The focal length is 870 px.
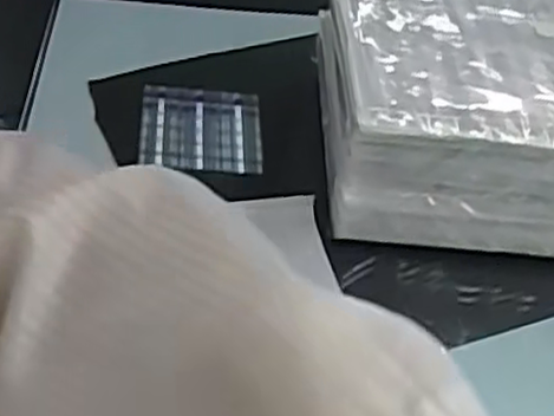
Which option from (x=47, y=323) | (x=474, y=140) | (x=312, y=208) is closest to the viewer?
(x=47, y=323)

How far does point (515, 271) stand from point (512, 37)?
143 millimetres

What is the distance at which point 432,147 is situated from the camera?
1.553 feet

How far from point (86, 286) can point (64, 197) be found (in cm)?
3.5

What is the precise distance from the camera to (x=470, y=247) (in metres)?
0.527

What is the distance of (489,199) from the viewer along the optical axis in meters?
0.501

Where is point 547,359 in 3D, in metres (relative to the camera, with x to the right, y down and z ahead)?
(0.170, 0.096, 0.568)

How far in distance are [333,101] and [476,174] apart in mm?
98

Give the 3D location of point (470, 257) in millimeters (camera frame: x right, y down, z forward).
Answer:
(115, 29, 532)

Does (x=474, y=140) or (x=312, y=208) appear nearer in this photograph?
(x=474, y=140)

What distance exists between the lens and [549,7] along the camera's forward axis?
1.882 feet

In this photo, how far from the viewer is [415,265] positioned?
0.534m

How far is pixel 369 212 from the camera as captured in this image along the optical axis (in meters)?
0.507

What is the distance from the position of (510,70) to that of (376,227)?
0.122 metres

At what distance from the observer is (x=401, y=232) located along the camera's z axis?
51.8cm

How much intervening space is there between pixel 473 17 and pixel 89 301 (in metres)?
0.358

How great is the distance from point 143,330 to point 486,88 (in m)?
0.319

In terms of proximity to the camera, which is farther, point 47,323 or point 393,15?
point 393,15

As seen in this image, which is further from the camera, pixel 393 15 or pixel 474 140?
pixel 393 15

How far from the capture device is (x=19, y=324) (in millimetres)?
286

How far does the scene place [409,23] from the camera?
552 mm

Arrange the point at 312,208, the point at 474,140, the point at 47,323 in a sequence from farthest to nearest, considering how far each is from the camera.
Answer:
the point at 312,208, the point at 474,140, the point at 47,323

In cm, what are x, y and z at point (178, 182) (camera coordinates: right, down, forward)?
(-3.5, -0.9, 30.8)
